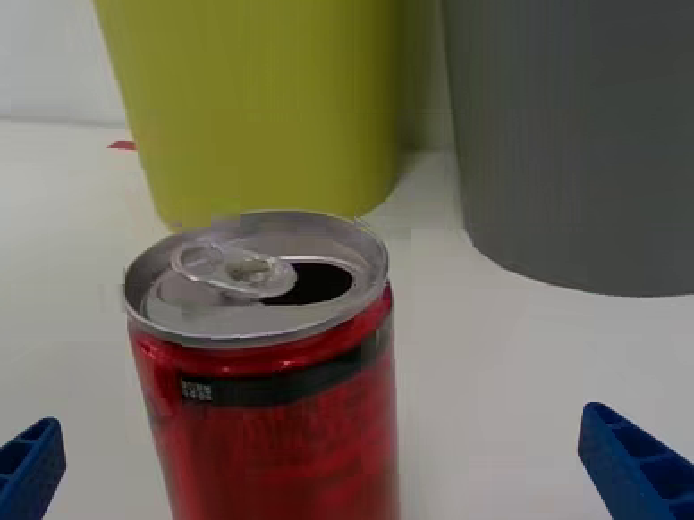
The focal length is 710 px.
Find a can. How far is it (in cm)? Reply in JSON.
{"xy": [267, 454], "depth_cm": 12.7}
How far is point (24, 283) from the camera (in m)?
0.374
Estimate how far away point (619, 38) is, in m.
0.263
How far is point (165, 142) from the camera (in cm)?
38.8
